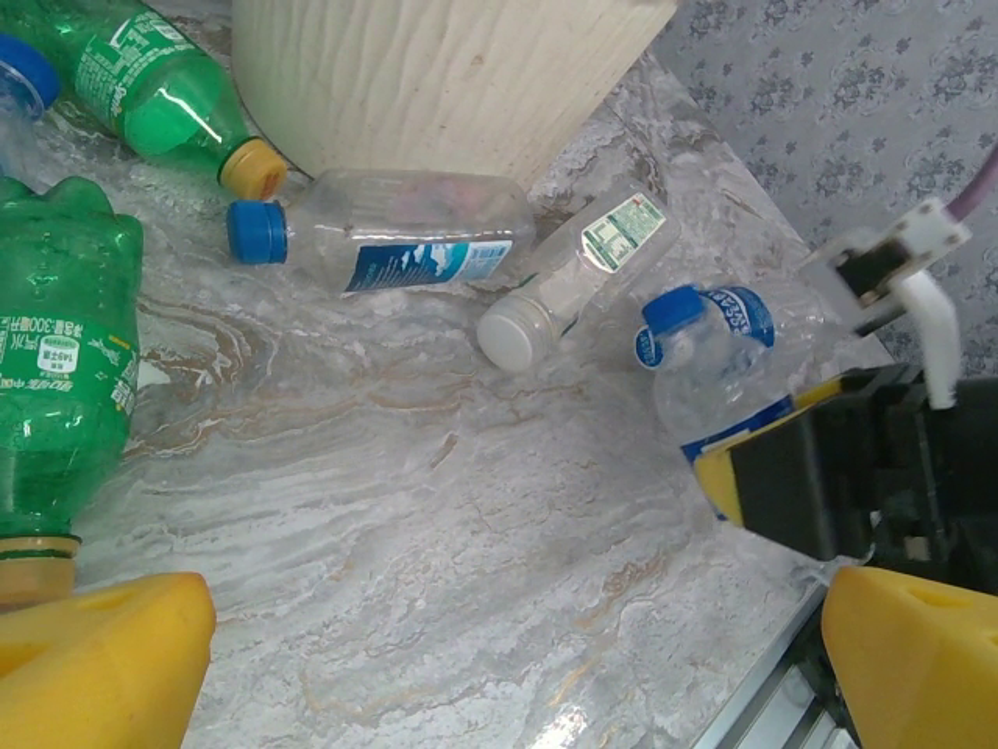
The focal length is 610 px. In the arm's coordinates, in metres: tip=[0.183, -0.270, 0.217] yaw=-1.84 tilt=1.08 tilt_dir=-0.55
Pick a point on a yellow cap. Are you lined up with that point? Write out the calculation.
Yellow cap: pixel (254, 170)
Where the gripper would land, going straight down: (290, 697)
Gap right in the image ≈ -0.067 m
Gap up in the image ≈ 0.226 m
Image right, in the arm's axes = (cos(yaw), sin(yaw)) = (cos(-1.84), sin(-1.84)) = (-0.266, -0.964)
Image up, in the arm's axes = (-sin(yaw), cos(yaw)) = (0.964, -0.266)
Move = gap right × image right + gap up × image up = -0.067 × (-0.266, -0.964) + 0.226 × (0.964, -0.266) = (0.236, 0.004) m
Target = tip + move = (0.183, -0.270) + (0.236, 0.004) = (0.419, -0.266) m
Distance to move = √(0.236² + 0.004²) = 0.236 m
Lined up (within 0.02 m)? 0.236 ≥ 0.02, so no
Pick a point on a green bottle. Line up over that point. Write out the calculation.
Green bottle: pixel (70, 253)
Where the gripper would land, going straight down: (290, 697)
Gap right in the image ≈ -0.116 m
Gap up in the image ≈ 0.140 m
Image right, in the arm's axes = (cos(yaw), sin(yaw)) = (cos(-1.84), sin(-1.84)) = (-0.266, -0.964)
Image up, in the arm's axes = (-sin(yaw), cos(yaw)) = (0.964, -0.266)
Move = gap right × image right + gap up × image up = -0.116 × (-0.266, -0.964) + 0.140 × (0.964, -0.266) = (0.166, 0.075) m
Target = tip + move = (0.183, -0.270) + (0.166, 0.075) = (0.349, -0.195) m
Distance to move = √(0.166² + 0.075²) = 0.182 m
Lined up already (within 0.02 m)? 0.182 ≥ 0.02, so no
